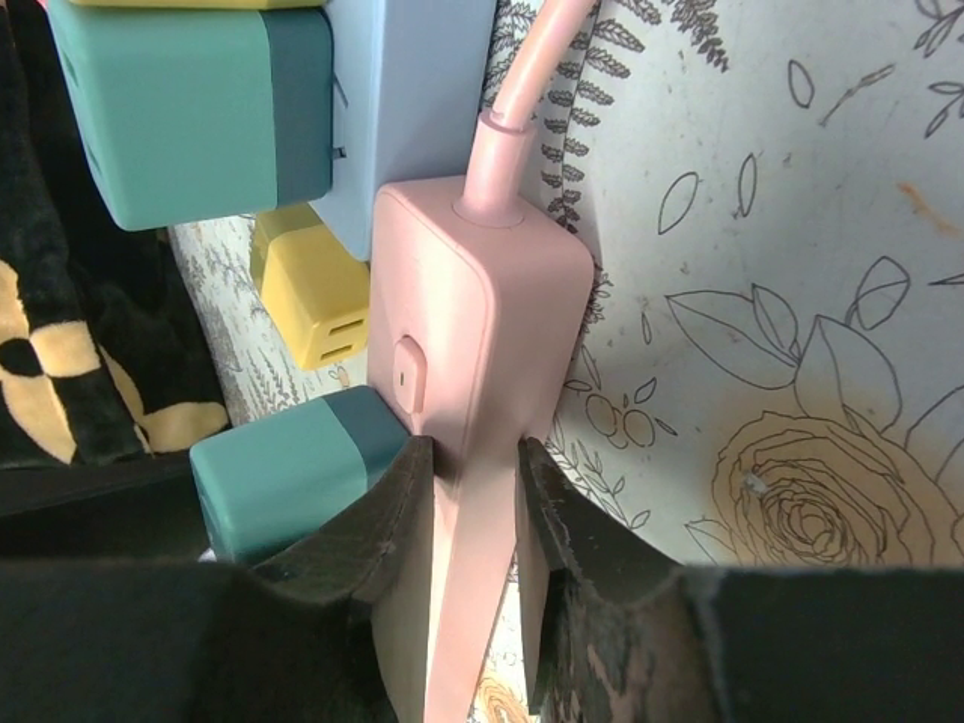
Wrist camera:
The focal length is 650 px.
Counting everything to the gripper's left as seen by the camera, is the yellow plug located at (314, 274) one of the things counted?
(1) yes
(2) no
1
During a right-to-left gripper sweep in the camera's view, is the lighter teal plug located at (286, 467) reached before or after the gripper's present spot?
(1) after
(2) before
1
